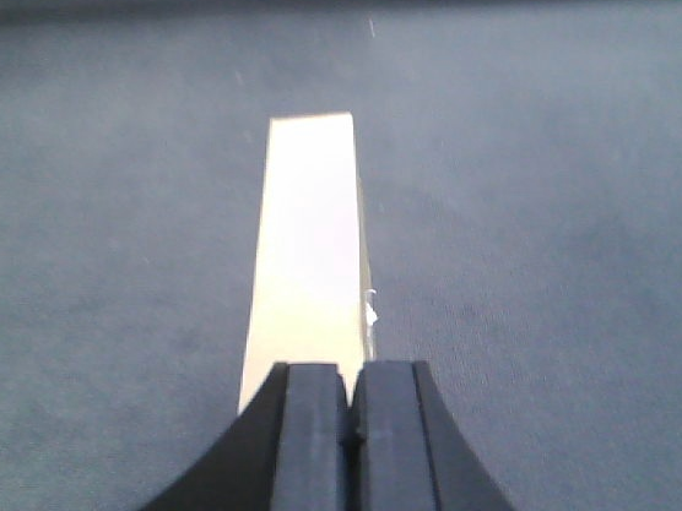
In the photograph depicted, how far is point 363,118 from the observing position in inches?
25.86

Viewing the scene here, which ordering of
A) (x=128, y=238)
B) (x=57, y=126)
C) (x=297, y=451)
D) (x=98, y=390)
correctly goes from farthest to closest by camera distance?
(x=57, y=126) > (x=128, y=238) > (x=98, y=390) > (x=297, y=451)

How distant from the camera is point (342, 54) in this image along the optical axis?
750 millimetres

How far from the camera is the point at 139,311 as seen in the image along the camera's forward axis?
490 mm

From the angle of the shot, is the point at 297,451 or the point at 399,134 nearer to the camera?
the point at 297,451

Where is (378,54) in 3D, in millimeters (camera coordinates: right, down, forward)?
(46, -250, 747)

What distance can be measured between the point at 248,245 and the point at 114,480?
0.21 metres

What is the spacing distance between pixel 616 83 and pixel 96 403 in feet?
2.03

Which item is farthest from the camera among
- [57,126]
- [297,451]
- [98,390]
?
[57,126]

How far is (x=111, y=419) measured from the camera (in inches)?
16.79

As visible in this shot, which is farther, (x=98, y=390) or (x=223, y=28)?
(x=223, y=28)

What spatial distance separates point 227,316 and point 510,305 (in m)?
0.22

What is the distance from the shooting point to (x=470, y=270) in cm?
50.6

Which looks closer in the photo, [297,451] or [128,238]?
[297,451]

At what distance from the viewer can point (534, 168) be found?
59.1cm

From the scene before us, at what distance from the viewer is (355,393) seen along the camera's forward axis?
0.336 ft

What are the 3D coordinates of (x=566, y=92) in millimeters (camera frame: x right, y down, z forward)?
(251, -182, 677)

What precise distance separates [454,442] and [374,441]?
0.01m

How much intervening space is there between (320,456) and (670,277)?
48.4 cm

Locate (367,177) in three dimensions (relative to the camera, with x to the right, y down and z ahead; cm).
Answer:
(2.5, -7.5, 58.0)

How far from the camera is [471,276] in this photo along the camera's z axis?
0.50 meters

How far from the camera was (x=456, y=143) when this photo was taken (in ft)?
2.04

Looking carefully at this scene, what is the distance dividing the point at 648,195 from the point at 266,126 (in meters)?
0.38
